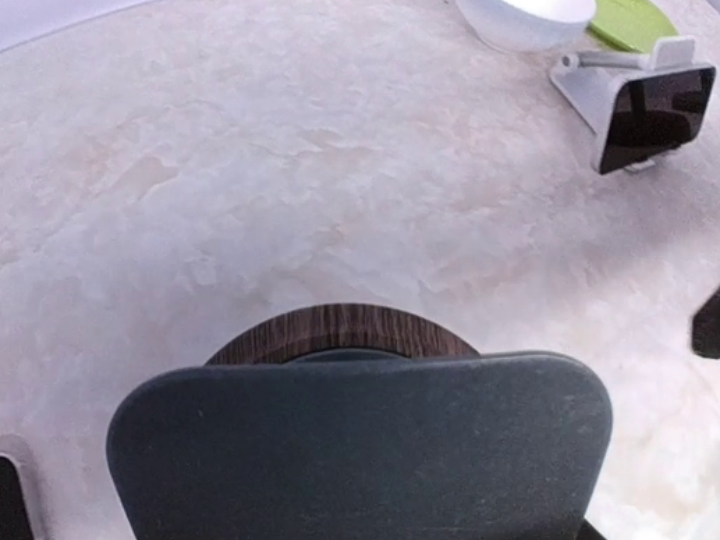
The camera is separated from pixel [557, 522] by 2.5 inches.
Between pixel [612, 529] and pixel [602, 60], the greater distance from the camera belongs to pixel [602, 60].
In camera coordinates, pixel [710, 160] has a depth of 14.1 inches.
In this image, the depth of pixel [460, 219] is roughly 11.4 inches.
